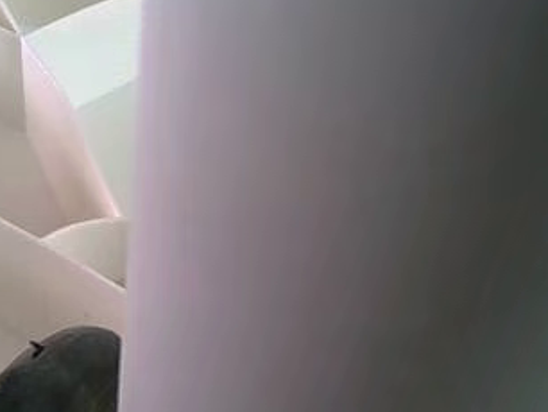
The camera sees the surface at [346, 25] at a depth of 0.043 m.
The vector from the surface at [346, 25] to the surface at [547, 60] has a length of 0.011 m.
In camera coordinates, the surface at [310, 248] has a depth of 0.048 m.
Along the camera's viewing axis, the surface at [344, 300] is 0.049 m out.
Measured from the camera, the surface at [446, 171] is 0.045 m away.
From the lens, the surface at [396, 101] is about 0.044 m away.
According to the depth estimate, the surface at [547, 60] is 0.042 m from the camera.
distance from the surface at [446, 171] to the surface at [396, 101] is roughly 0.005 m
